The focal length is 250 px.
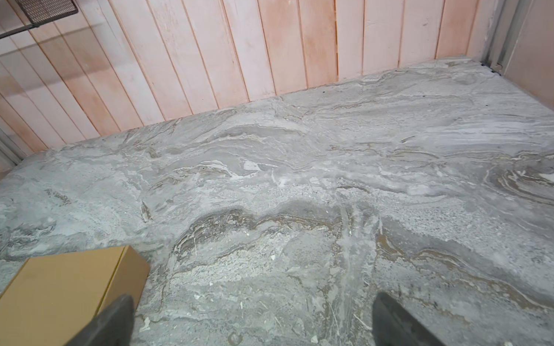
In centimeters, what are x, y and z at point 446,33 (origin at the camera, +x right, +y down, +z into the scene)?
(31.5, -24.5, 49.0)

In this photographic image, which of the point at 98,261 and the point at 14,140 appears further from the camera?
the point at 14,140

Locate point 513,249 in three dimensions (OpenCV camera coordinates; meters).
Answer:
(0.216, 0.066, 0.252)

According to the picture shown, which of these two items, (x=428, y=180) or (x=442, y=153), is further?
(x=442, y=153)

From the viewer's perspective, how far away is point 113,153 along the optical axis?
0.577 m

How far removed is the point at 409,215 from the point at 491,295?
0.296ft

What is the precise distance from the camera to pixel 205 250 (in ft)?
1.057

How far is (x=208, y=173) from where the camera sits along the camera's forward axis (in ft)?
1.429

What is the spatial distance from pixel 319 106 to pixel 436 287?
13.74 inches

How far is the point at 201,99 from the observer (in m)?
0.589

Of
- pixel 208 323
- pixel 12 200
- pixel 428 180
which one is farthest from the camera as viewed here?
pixel 12 200

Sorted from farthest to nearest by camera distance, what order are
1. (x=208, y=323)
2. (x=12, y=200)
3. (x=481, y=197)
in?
1. (x=12, y=200)
2. (x=481, y=197)
3. (x=208, y=323)

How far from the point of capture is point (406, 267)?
0.259 metres

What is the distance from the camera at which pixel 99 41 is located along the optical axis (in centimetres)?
51.1

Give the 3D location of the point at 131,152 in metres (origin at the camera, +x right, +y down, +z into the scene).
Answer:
(-0.345, -0.045, 0.557)

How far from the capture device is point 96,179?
0.514 meters

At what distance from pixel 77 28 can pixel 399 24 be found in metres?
0.663

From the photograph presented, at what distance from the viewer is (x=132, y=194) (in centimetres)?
44.4

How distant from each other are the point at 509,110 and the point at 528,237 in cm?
20.7

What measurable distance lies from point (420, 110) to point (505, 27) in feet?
0.717

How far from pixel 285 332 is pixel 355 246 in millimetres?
111

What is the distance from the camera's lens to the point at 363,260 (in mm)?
272

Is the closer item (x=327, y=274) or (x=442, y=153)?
(x=327, y=274)
